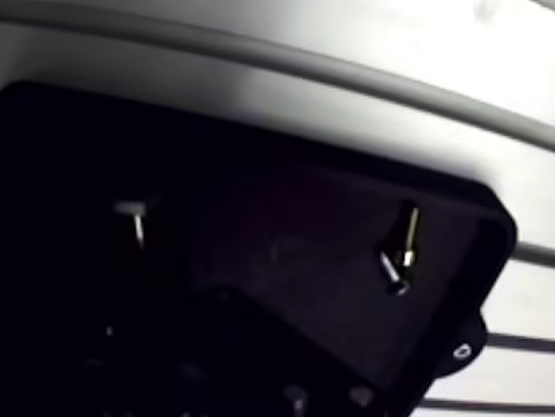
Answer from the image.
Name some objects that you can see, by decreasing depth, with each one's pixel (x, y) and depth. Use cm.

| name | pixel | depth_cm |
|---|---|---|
| black plastic part | [472, 339] | 20.3 |
| metal bolt | [398, 284] | 18.5 |
| metal bolt | [137, 210] | 16.8 |
| metal bolt | [362, 396] | 9.6 |

